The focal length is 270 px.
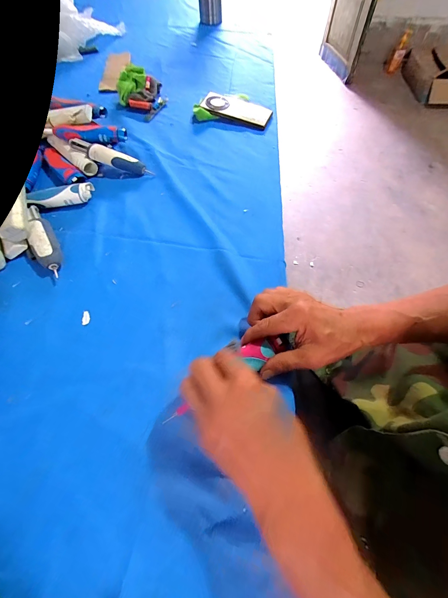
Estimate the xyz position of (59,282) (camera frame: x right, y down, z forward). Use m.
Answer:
(-0.241, -0.029, 0.406)

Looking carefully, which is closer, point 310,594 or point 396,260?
point 310,594

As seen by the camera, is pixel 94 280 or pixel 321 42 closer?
pixel 94 280

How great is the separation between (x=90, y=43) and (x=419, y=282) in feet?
4.663

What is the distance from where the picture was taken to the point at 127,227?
44.9 cm

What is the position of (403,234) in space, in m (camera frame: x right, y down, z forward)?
(0.832, -0.306, 1.156)

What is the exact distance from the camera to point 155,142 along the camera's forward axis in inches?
21.29

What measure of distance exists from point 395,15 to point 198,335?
222.2 cm

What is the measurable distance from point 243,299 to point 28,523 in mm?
323

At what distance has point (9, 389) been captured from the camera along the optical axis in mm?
344

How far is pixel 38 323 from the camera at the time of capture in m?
0.380

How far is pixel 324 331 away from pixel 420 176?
4.859 ft

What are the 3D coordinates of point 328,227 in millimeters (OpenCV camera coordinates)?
(501, -346, 1205)

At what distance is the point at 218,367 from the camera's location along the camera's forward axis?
0.856ft

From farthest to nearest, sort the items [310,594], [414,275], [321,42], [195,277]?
[321,42]
[414,275]
[195,277]
[310,594]

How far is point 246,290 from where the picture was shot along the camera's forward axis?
1.292 ft

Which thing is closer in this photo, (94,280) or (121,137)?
(94,280)

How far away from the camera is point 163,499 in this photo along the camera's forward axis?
296 mm

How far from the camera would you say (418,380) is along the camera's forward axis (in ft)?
1.094

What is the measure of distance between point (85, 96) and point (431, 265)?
53.53 inches

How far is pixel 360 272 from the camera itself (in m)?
1.091

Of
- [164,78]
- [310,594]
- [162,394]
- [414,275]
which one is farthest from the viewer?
[414,275]

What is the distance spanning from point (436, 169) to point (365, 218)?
0.496 meters
